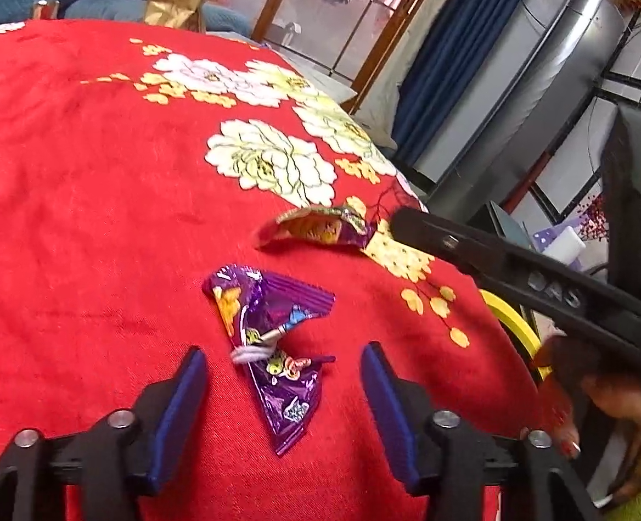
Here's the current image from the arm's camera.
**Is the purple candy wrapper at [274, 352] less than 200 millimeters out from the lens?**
yes

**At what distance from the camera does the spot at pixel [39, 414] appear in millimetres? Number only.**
77

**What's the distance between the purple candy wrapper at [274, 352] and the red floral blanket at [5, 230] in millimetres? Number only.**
143

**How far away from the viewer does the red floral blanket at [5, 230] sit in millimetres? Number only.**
108

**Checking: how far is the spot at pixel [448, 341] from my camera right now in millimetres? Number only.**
216

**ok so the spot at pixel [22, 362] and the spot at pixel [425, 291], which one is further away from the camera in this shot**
spot at pixel [425, 291]

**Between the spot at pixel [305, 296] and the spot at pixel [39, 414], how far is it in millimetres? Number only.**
111

